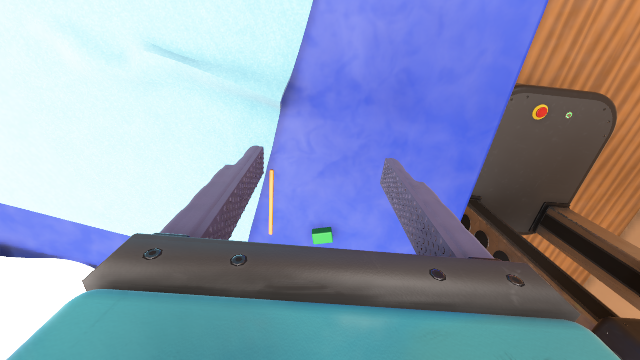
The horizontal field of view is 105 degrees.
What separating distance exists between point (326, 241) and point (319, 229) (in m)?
0.020

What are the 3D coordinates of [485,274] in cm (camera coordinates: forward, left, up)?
(7.5, -5.1, -2.9)

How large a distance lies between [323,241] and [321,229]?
0.018 metres

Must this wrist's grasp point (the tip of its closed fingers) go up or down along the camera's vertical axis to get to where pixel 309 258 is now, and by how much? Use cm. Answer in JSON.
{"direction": "down", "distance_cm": 3.6}

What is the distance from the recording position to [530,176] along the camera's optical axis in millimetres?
894

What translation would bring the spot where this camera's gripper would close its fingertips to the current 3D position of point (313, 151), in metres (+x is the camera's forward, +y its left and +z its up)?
(0.116, 0.012, 0.025)

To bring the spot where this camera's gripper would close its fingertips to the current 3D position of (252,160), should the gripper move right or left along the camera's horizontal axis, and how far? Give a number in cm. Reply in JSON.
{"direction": "left", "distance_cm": 5.0}

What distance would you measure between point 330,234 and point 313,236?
0.083 ft

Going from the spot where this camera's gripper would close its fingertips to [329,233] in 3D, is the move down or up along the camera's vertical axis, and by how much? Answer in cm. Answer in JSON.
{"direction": "down", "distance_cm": 9.1}

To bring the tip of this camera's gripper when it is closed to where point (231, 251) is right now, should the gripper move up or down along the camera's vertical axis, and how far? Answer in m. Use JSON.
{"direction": "down", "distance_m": 0.034}

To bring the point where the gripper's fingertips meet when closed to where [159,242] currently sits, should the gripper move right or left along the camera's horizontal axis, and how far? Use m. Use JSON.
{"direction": "left", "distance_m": 0.051}

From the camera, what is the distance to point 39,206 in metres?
0.350

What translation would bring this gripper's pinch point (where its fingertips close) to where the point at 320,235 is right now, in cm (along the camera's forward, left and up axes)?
(15.4, 0.2, -9.4)

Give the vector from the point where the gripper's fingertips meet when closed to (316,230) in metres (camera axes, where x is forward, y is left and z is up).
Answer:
(0.160, 0.008, -0.088)

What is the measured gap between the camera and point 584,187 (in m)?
1.217

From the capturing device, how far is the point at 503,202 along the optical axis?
939 millimetres

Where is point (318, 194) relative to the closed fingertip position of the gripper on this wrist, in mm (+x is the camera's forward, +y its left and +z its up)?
(143, 5, -33)

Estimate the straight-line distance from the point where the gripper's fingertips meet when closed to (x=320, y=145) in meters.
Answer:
0.117

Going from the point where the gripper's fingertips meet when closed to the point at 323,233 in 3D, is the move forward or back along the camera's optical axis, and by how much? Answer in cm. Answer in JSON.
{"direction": "forward", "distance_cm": 15.3}

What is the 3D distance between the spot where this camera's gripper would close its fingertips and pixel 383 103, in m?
0.143
